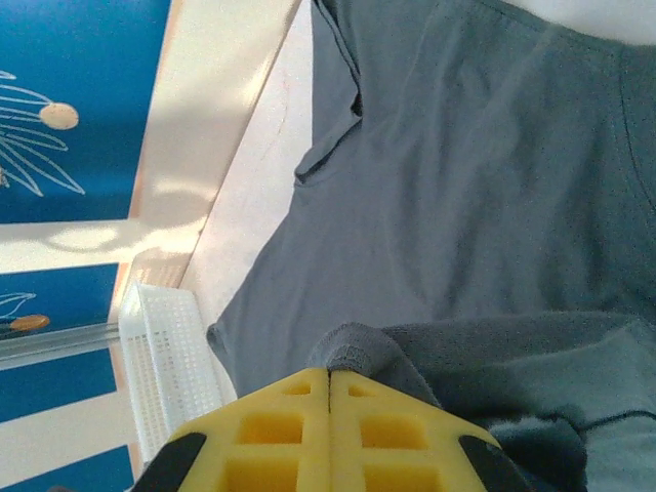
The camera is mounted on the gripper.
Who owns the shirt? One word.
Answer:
Unknown
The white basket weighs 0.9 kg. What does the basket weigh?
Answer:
0.9 kg
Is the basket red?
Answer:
No, the basket is white.
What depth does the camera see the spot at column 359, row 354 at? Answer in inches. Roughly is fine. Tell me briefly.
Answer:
Around 4 inches.
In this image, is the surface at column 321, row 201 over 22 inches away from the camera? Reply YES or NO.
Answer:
NO.
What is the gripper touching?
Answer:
The gripper is touching a fold of dark grey fabric.
